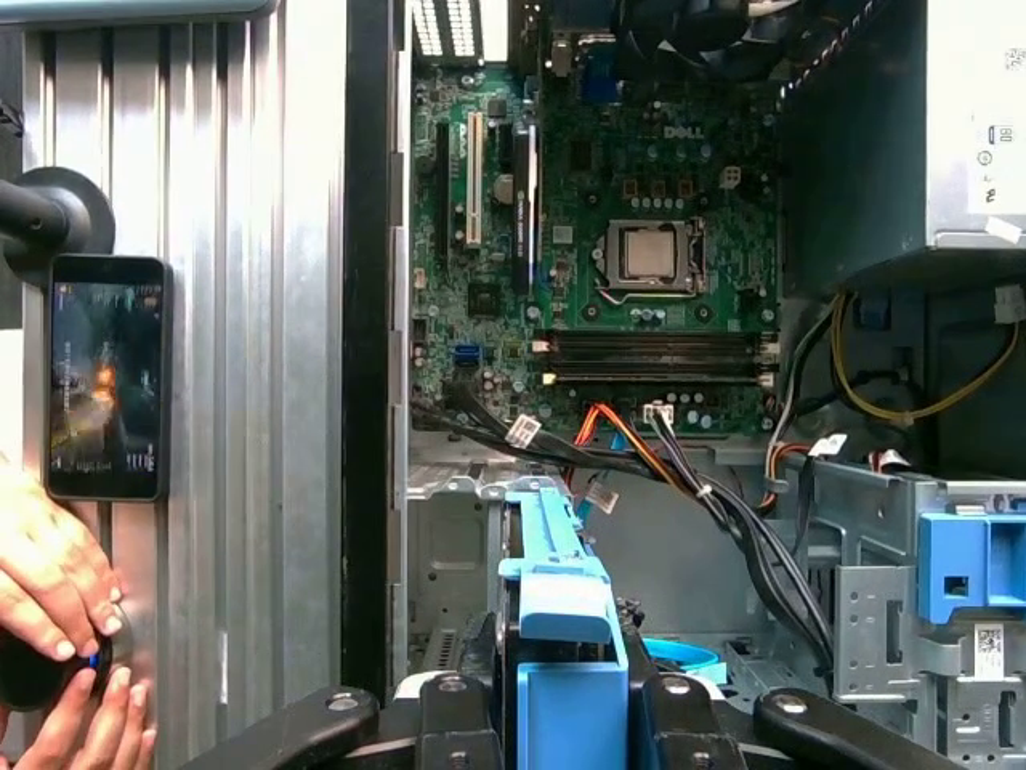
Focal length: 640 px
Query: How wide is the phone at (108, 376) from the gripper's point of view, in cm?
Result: I'd say 8 cm.
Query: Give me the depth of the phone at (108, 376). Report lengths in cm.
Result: Depth: 42 cm.
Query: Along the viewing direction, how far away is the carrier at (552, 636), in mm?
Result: Somewhere near 119 mm.
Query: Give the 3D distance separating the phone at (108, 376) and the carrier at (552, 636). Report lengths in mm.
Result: roughly 416 mm
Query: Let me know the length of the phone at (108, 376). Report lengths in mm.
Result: Maybe 164 mm.
